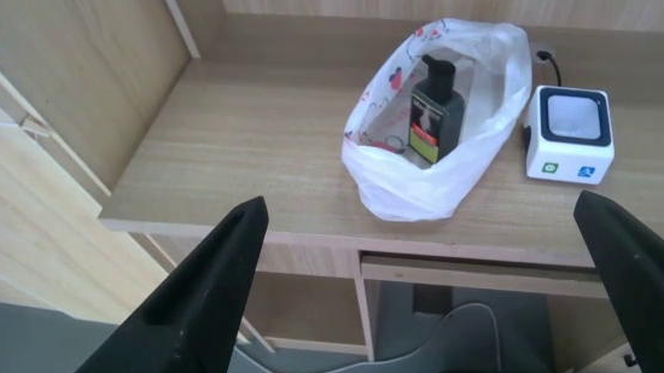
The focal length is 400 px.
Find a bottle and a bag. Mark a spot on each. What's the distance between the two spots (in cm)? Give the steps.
Bottle: pixel (437, 106), depth ≈ 44.0 cm
Bag: pixel (408, 193), depth ≈ 41.3 cm
Difference across the image ≈ 10.3 cm
Depth difference = 44.0 − 41.3 = 2.7 cm
Total distance = √(difference across the image² + depth difference²) = √(10.3² + 2.7²) = 10.6 cm
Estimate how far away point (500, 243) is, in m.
0.45
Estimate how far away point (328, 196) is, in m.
0.48
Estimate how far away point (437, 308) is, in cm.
110.3
